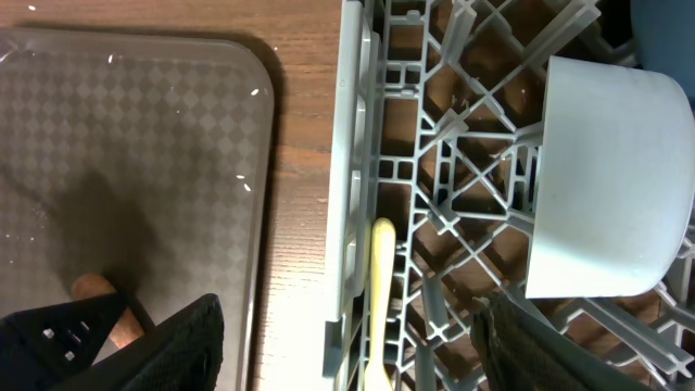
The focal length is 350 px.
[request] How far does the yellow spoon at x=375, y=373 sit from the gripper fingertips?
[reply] My estimate: 19.2 centimeters.
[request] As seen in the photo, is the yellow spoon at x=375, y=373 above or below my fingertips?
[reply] The yellow spoon at x=375, y=373 appears below the fingertips in the photo.
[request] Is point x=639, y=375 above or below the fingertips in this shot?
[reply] Point x=639, y=375 appears below the fingertips in the shot.
